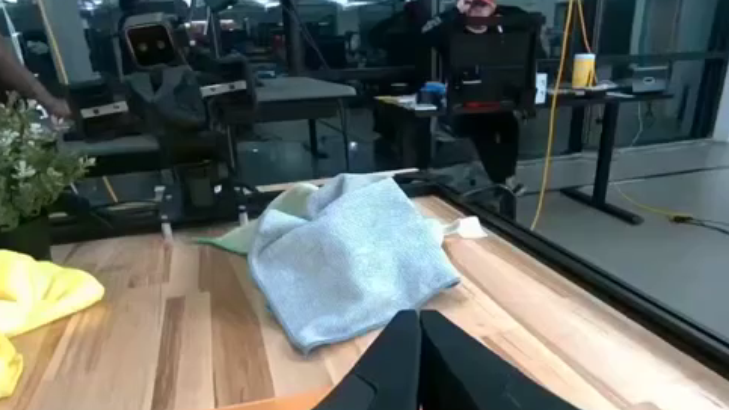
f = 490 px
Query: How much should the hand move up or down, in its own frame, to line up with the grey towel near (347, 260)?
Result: Down 118 millimeters.
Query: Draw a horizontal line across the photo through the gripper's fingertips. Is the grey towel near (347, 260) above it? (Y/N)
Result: Y.
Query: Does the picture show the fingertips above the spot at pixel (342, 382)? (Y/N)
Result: Y.
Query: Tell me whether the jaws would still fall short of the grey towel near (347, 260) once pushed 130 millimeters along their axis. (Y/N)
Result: Y.
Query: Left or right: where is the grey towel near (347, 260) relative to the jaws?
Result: Left.
